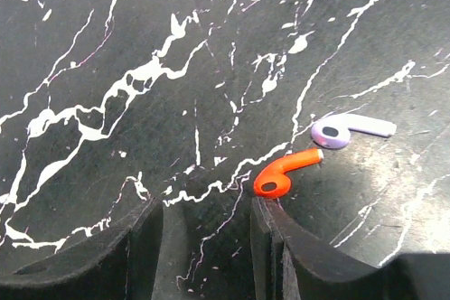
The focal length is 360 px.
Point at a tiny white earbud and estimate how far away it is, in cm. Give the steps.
Location: (330, 132)
Opposite edges: (311, 131), (395, 131)
Span in pixels = 395 - 311 = 84 px
Actual span ~ 3.4 cm
Distance = focal length * actual span / span in pixels = 360 * 3.4 / 84 = 14.6 cm
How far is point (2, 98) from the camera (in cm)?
21.1
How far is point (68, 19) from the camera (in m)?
0.200
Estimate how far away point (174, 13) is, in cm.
18.0
